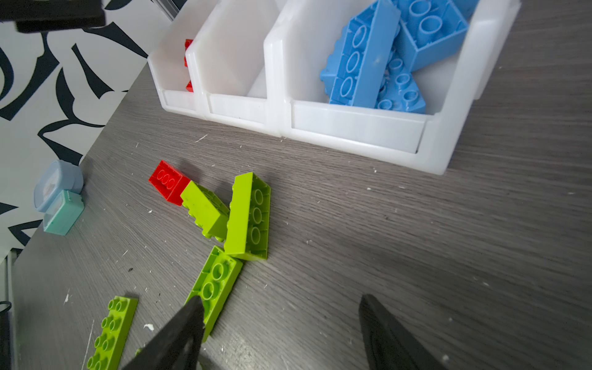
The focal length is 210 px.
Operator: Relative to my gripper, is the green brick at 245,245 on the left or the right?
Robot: left
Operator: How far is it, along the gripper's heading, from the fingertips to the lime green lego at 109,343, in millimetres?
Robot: 59
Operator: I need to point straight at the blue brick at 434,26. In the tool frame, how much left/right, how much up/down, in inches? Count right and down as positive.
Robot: [4.1, -4.5]
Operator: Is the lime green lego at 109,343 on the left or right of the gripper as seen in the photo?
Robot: left
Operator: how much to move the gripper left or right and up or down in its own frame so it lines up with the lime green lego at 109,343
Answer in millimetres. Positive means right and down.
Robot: [-171, 138]
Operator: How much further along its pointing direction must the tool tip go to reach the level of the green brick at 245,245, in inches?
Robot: 2.2
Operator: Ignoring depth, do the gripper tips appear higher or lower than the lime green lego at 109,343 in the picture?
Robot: higher
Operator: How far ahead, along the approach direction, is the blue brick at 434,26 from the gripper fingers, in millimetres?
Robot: 108
